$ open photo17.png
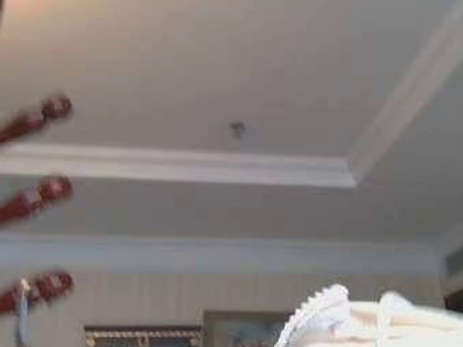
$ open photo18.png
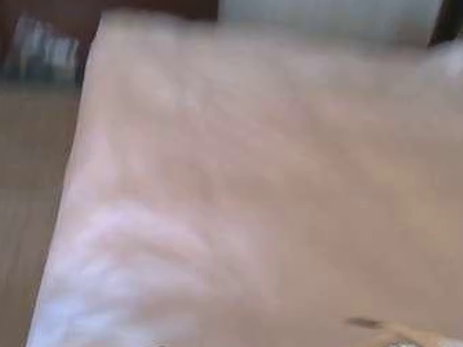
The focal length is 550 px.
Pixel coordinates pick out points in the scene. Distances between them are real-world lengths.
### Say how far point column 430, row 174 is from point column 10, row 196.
1.47m

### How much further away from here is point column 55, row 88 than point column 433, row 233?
2.07m

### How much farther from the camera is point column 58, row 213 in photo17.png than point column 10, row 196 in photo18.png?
1.38m

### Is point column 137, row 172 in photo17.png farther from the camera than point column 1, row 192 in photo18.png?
yes

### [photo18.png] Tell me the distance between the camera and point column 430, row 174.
1.00m

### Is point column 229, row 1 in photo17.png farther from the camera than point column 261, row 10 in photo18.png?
no

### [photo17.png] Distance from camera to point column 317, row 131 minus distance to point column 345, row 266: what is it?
-1.13m

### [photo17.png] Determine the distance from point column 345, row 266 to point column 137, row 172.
1.79m

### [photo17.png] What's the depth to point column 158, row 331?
3.44m

